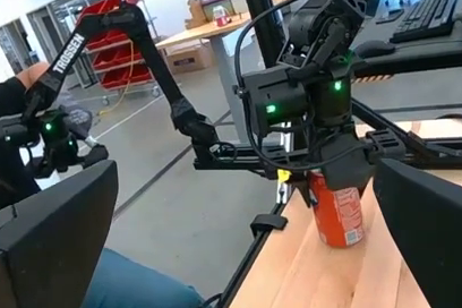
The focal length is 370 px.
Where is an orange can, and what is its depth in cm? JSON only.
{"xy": [341, 212], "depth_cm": 50.5}
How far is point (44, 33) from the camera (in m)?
5.019
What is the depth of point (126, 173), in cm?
317.3
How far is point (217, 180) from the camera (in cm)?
255.3
